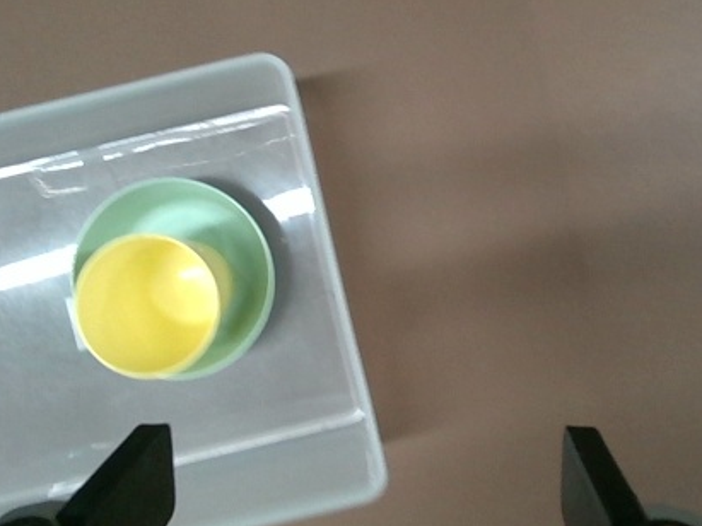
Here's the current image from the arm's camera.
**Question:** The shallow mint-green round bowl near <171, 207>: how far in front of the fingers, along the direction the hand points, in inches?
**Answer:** about 10.5 inches

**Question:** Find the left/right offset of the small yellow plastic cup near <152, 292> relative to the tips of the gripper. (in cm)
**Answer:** 15.6 centimeters left

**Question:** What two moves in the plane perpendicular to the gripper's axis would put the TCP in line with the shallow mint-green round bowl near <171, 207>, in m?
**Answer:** 0.144 meters left and 0.044 meters up

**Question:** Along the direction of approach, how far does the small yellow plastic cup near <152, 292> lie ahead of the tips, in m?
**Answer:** about 0.260 meters

